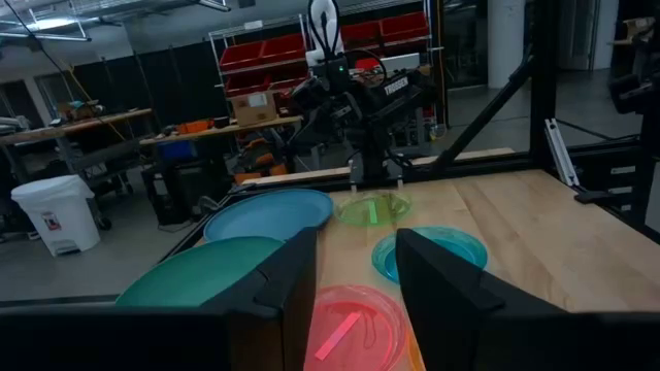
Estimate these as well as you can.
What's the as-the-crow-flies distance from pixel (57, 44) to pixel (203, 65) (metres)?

2.41 m

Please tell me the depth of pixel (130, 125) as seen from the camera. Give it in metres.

3.74 m

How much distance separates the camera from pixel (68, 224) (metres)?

2.79 m

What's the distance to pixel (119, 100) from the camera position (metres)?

4.20 m

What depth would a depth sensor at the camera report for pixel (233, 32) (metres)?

4.33 m

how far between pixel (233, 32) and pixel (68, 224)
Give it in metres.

2.95 m

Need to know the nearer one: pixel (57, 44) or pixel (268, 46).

pixel (268, 46)

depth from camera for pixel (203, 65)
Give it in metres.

4.07 m

